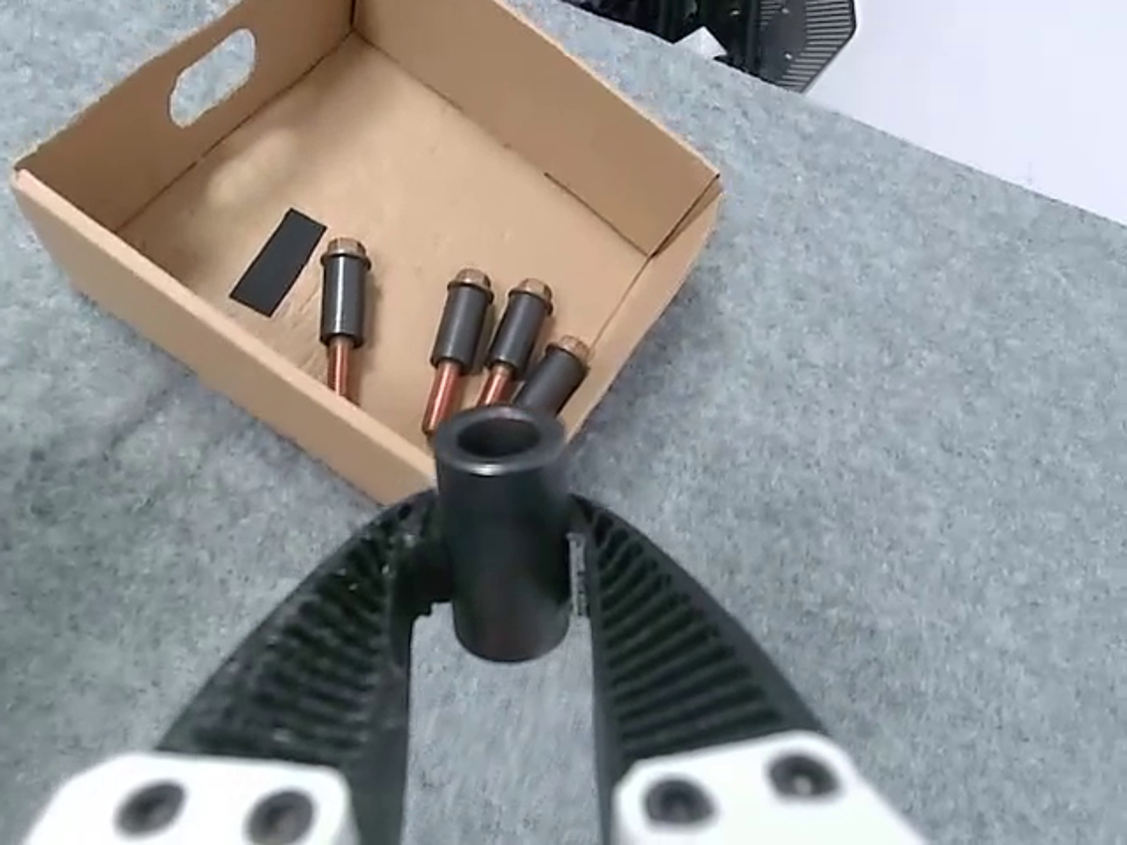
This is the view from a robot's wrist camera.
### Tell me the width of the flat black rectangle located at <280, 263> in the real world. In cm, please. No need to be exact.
2 cm

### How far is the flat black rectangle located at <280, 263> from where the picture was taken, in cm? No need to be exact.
33 cm

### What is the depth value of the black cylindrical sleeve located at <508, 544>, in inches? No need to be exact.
5 in

